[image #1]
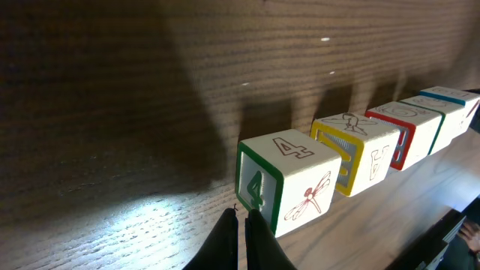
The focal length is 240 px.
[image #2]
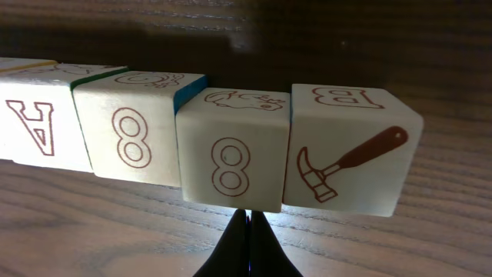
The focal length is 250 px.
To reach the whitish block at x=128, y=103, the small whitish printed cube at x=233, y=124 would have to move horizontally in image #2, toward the left.
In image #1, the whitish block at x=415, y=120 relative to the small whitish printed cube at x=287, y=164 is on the right.
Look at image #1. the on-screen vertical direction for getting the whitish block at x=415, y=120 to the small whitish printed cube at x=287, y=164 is down
